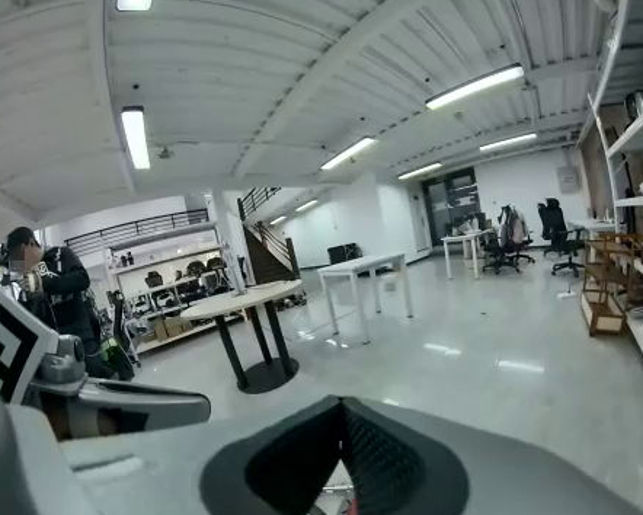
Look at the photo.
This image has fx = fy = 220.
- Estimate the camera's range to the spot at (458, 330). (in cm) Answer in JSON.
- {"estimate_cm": 169.4}
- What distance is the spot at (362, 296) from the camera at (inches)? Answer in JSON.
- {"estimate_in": 147.7}
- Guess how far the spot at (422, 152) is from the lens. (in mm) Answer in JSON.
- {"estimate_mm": 4807}
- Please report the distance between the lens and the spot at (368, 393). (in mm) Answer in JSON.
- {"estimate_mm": 1221}
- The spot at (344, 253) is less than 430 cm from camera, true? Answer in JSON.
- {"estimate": false}
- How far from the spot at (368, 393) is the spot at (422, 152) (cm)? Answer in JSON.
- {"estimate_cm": 540.2}
